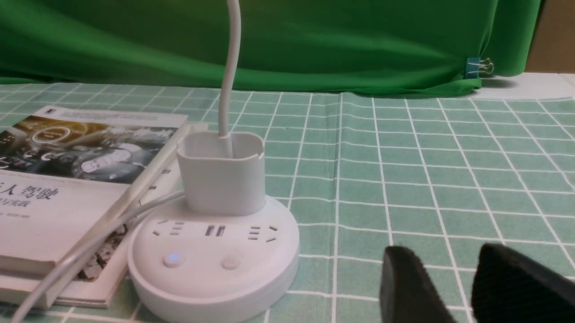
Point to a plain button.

230,263

